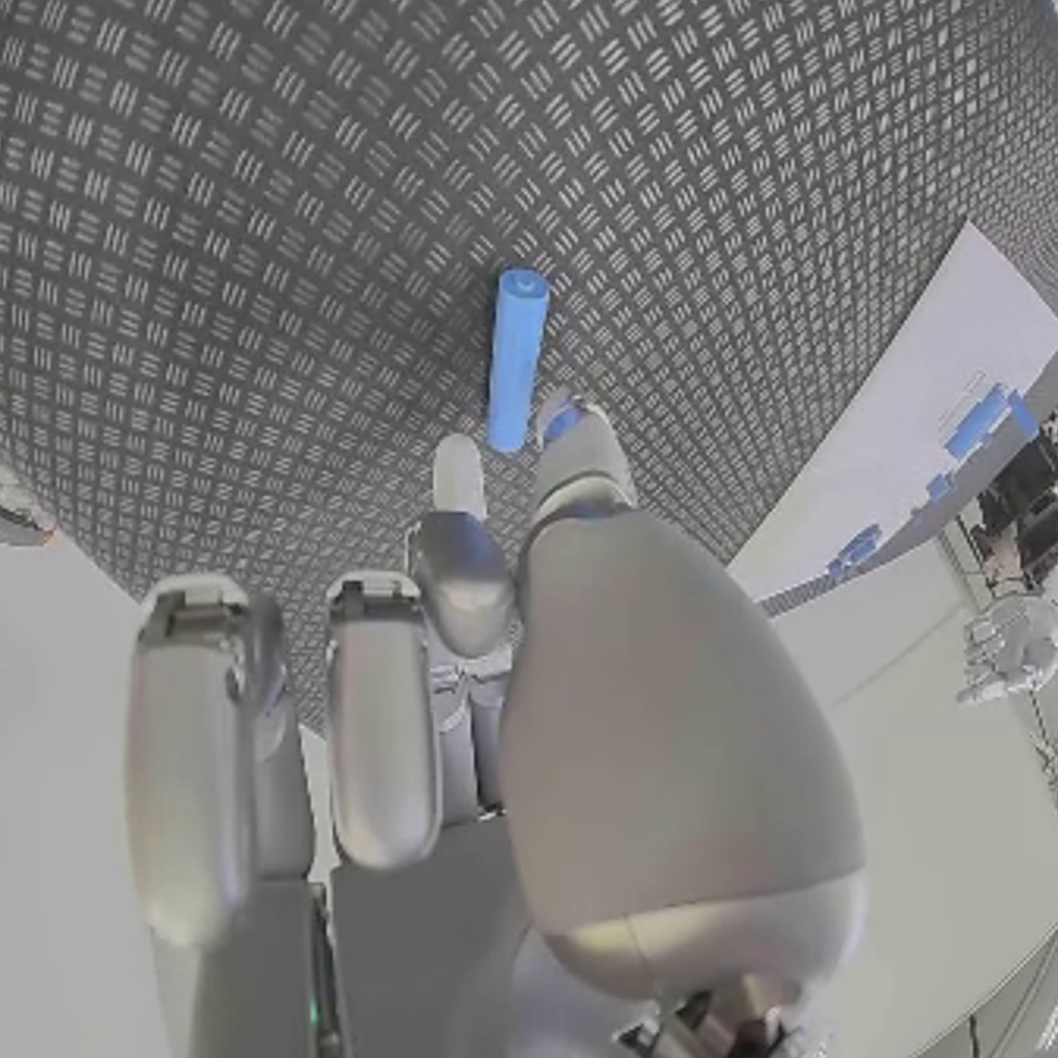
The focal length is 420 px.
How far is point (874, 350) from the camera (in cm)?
18.1
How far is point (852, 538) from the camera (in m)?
0.421
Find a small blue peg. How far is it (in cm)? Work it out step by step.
Position in the image: (522, 359)
Endpoints: (507, 454), (525, 269)
Apparent span = √((525 − 507)² + (454 − 269)²) = 186 px
Real span ≈ 5.2 cm
Depth = focal length × real span / apparent span = 420 × 5.2 / 186 = 11.7 cm
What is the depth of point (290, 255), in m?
0.084
